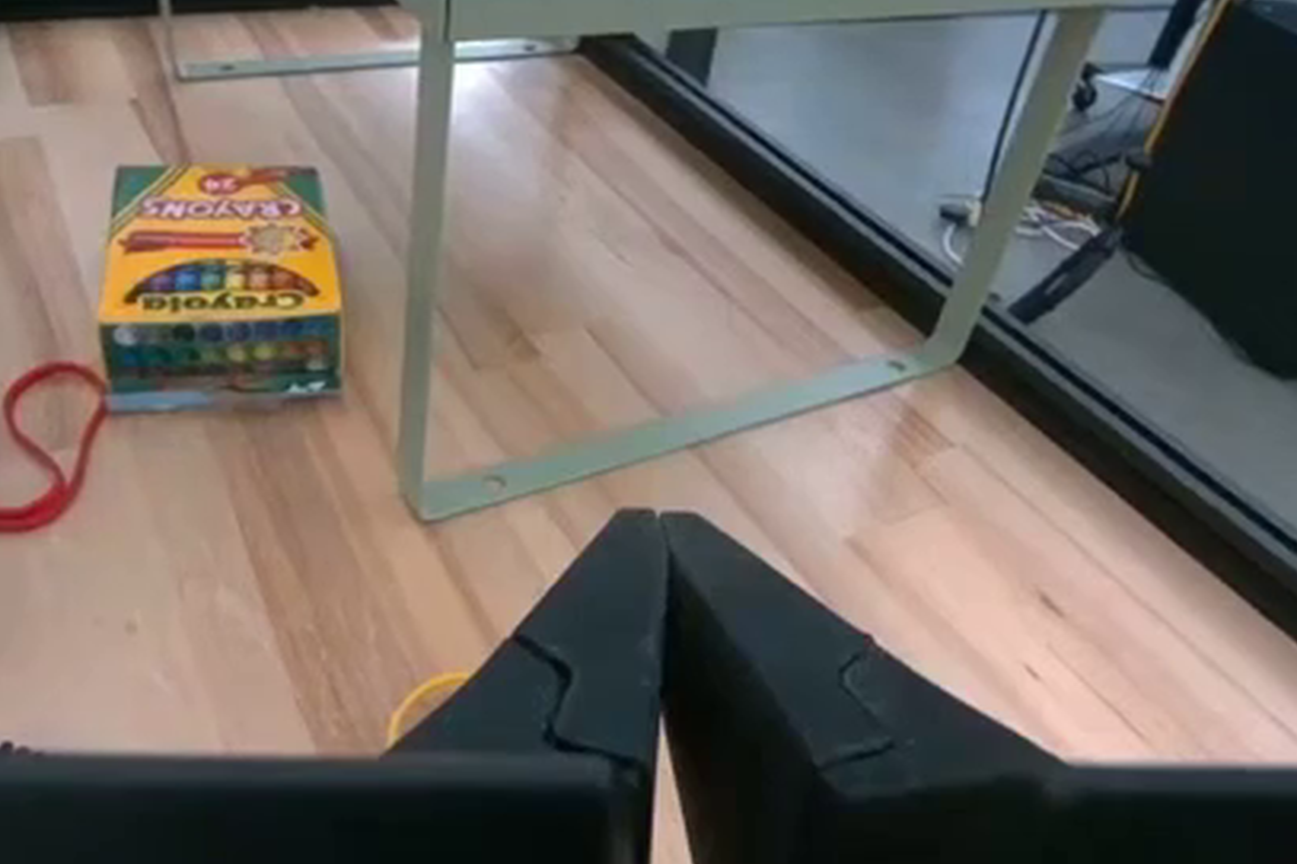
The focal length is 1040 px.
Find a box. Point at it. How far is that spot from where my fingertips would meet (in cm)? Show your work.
Where the fingertips would meet: at (677, 554), depth ≈ 10.9 cm
Box: at (218, 266), depth ≈ 33.9 cm
Ahead = object depth - fingertip depth = 33.9 - 10.9 = 23.0 cm
Right of the fingertips ≈ -12.8 cm
Down from the fingertips ≈ -5.5 cm
Distance = sqrt(ahead^2 + right^2 + down^2) = sqrt(23.0^2 + (-12.8)^2 + (-5.5)^2) = 26.9 cm
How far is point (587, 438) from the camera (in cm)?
34.0
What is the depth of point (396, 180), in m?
0.459
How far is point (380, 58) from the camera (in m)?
0.560
